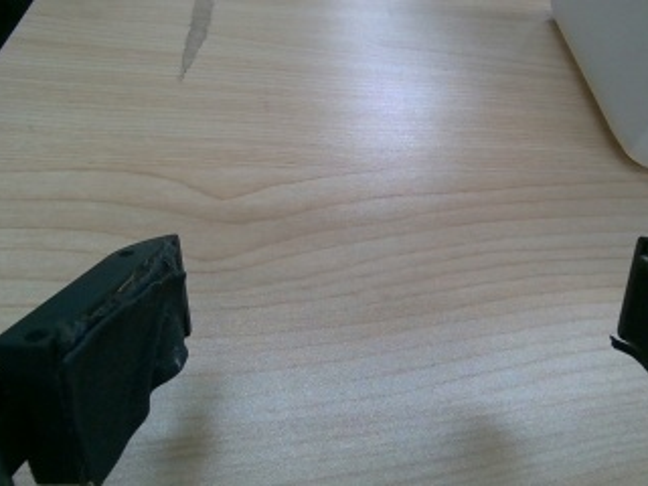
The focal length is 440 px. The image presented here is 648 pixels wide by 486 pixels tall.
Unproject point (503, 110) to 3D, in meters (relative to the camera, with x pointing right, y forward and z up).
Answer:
(0.082, 0.196, 0.061)

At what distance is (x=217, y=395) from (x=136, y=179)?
3.12 inches

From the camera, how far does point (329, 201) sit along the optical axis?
0.151 metres

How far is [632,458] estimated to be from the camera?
10.6 centimetres

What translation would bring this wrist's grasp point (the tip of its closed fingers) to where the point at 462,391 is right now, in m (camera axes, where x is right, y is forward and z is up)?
(0.018, 0.002, -0.032)

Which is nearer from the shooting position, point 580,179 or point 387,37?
point 580,179

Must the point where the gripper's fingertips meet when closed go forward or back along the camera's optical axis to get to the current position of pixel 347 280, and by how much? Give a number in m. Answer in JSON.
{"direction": "forward", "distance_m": 0.020}

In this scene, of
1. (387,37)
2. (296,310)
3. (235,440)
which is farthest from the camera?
(387,37)

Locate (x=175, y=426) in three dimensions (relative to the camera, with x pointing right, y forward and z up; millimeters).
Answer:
(-34, 104, -42)

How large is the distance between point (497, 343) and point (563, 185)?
8.2 cm

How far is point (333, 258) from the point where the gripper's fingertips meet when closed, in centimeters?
2.9

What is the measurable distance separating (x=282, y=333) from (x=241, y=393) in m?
0.019

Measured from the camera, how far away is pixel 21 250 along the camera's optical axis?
0.425ft

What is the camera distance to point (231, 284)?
5.06 inches

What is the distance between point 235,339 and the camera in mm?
118

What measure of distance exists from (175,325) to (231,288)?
0.044m

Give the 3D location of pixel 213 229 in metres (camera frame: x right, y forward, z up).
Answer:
(-0.034, 0.140, 0.004)

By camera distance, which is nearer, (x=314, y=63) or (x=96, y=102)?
(x=96, y=102)

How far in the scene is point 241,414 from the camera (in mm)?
107

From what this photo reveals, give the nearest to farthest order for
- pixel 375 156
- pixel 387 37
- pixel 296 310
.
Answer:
pixel 296 310 → pixel 375 156 → pixel 387 37

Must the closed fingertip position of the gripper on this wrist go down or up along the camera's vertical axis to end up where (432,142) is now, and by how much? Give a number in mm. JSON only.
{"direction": "up", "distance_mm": 48}

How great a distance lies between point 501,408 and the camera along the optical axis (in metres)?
0.112

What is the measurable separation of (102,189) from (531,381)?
142 millimetres

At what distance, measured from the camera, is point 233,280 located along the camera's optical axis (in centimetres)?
12.9

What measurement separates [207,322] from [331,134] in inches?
3.51

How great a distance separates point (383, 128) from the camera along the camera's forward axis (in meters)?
0.178

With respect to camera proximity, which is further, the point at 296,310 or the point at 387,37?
the point at 387,37
